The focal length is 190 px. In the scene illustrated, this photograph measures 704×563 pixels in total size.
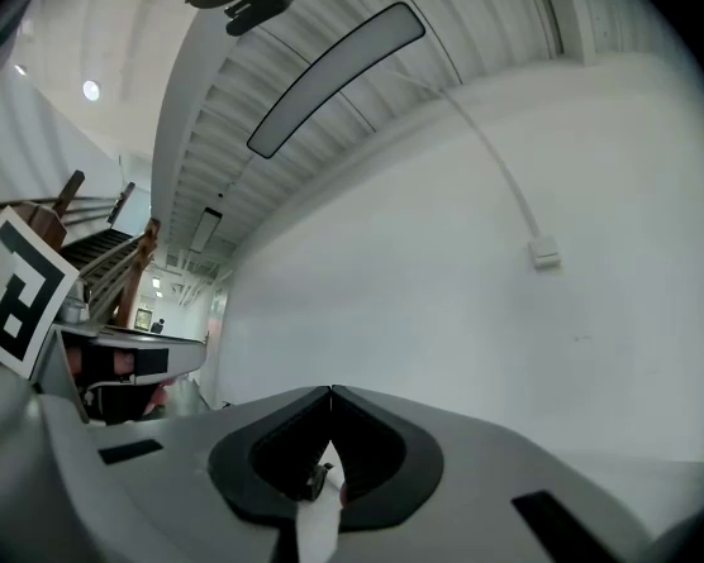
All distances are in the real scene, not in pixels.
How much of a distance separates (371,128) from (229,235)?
2529 mm

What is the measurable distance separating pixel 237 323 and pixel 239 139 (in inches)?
73.88

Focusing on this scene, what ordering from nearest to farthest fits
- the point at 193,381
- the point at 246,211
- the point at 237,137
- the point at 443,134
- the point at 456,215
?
the point at 456,215, the point at 443,134, the point at 237,137, the point at 246,211, the point at 193,381

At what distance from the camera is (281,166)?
1577 mm

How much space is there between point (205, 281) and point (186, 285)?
2.517 feet

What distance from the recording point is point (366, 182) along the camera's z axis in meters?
1.131

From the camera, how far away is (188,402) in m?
1.997

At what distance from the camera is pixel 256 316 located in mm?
1603

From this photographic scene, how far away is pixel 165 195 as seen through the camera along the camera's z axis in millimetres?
1579

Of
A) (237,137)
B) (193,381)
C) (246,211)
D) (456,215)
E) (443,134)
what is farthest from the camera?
(193,381)

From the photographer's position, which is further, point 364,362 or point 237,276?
point 237,276

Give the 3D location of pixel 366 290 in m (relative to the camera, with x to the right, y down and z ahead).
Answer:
(0.068, 0.041, 0.885)

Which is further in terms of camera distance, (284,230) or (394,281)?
(284,230)

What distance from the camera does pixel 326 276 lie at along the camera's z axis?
1.112 m

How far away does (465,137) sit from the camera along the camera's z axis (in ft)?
2.514

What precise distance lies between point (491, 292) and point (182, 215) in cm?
334.9

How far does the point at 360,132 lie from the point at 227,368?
2.729m

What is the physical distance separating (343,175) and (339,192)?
0.175 metres

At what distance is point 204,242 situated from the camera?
7.137 ft

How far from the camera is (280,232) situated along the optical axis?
70.49 inches

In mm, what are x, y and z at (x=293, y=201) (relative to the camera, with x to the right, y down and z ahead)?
(-583, -821, 1810)

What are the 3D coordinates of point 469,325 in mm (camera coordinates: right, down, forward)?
(385, 139, 572)

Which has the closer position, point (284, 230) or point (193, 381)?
point (284, 230)
